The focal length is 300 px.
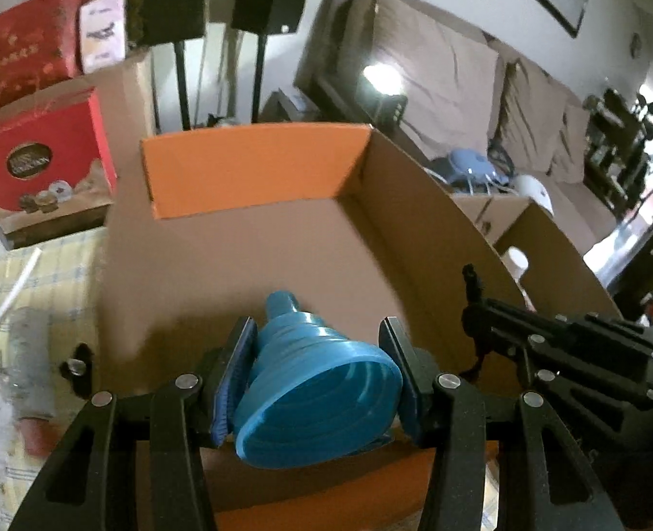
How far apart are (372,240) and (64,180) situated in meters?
0.573

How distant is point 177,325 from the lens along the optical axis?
210 mm

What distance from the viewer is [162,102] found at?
2.337 ft

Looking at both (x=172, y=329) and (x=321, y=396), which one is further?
(x=172, y=329)

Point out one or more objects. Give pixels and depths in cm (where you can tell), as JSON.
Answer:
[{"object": "open cardboard box", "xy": [252, 252], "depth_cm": 27.0}, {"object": "blue collapsible funnel", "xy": [315, 382]}]

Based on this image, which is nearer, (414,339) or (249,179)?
(414,339)

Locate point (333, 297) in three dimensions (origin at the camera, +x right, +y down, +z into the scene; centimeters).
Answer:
(0.6, 2.8, 25.8)

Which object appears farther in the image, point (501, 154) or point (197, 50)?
point (501, 154)

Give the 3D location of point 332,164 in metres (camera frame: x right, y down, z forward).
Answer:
(0.006, -0.108, 0.305)

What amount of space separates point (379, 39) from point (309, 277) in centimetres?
75.4

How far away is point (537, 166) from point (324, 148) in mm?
1368

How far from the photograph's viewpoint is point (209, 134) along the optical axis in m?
0.228

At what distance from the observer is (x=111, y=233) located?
148mm

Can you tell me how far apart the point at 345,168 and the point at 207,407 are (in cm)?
29.0

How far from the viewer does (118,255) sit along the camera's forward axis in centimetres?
15.5

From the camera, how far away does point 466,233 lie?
0.738ft

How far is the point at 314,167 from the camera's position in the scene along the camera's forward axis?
300 millimetres

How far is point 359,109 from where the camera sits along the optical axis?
0.597m
